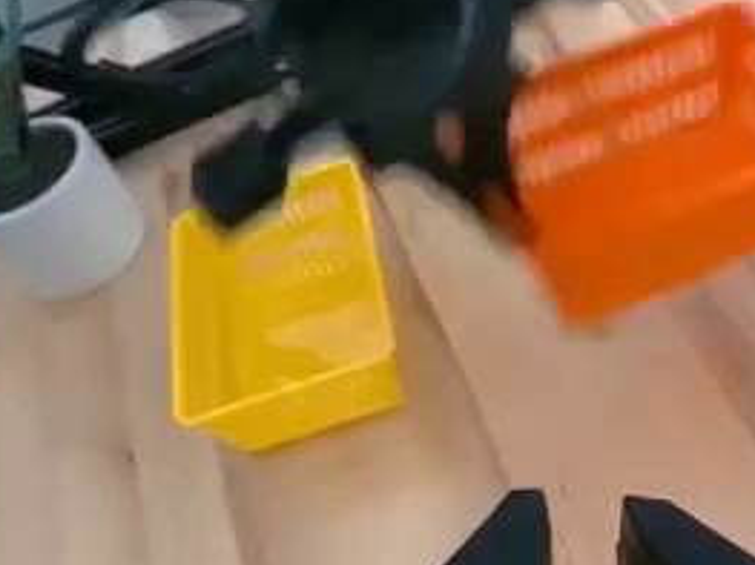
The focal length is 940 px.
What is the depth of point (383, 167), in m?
0.342
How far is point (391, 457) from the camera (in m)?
0.480
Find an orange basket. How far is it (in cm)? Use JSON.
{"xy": [687, 133], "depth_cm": 51.6}
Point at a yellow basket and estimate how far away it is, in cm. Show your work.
Position in the image: (285, 339)
Edge pixels: (172, 332), (383, 289)
Apparent size = √((383 - 172)² + (332 - 289)²) = 215 px
Actual size ≈ 12.1 cm
Depth = focal length × actual size / apparent size = 940 × 12.1 / 215 = 52.9 cm
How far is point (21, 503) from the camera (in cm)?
51.6
